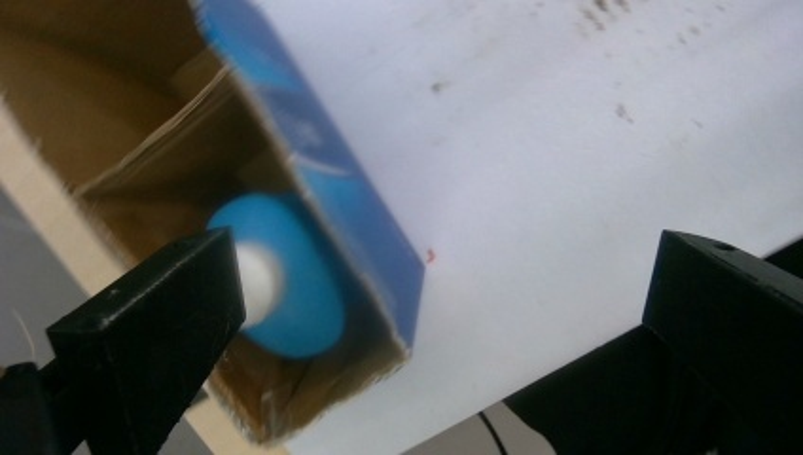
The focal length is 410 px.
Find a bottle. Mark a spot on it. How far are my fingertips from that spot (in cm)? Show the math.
Where the fingertips would meet: pixel (436, 255), depth ≈ 11.4 cm
Bottle: pixel (294, 292), depth ≈ 17.9 cm
Forward = object depth - fingertip depth = 17.9 - 11.4 = 6.5 cm
Right of the fingertips ≈ -5.6 cm
Down from the fingertips ≈ 2.1 cm
Straight-line distance = √(forward² + right² + down²) = √(6.5² + (-5.6)² + 2.1²) = 8.8 cm
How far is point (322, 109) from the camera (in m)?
0.326
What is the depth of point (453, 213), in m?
0.339
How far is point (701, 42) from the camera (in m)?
0.304
